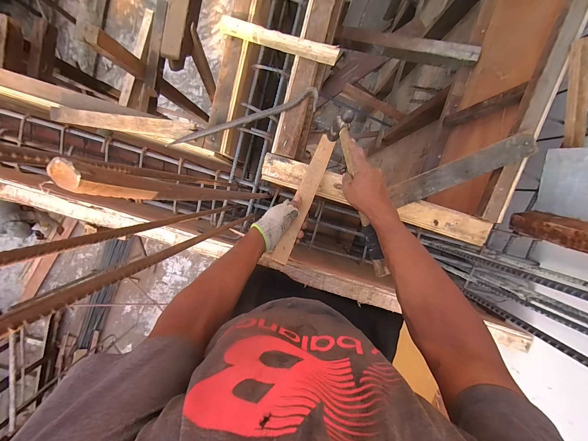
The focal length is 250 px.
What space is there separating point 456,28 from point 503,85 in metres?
1.078

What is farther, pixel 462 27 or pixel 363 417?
pixel 462 27

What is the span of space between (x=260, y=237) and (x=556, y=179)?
719 mm

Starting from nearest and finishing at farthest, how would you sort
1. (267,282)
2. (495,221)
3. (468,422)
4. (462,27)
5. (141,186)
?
(141,186) → (468,422) → (267,282) → (495,221) → (462,27)

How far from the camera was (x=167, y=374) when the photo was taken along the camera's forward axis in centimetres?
24.7

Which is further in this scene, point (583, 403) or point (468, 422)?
point (583, 403)

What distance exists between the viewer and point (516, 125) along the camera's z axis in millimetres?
607

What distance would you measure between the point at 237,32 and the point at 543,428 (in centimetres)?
78.6

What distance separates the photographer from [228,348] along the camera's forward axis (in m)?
0.254

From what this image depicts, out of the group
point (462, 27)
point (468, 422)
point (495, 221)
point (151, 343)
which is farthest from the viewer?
point (462, 27)

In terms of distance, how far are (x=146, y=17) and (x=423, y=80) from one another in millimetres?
1781

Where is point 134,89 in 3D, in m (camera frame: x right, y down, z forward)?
(-0.637, -0.524, 1.020)

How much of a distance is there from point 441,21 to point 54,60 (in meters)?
2.059

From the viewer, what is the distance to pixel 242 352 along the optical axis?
246 mm

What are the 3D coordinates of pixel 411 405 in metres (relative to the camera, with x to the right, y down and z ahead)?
(0.097, 0.153, 0.211)

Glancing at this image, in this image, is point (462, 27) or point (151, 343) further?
point (462, 27)

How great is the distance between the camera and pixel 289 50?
590 mm

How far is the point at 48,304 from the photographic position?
5.32 inches

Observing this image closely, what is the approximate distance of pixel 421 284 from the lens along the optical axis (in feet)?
1.173

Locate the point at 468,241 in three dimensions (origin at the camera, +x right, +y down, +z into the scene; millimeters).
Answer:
(453, 55, 662)

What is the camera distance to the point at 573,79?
573 mm

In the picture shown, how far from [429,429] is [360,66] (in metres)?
2.100

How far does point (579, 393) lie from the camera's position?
22.47 inches
